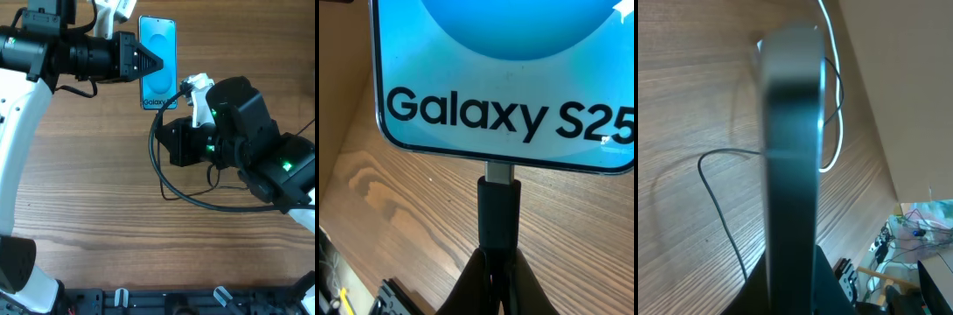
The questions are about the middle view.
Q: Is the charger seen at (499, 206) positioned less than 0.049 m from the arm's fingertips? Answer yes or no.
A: yes
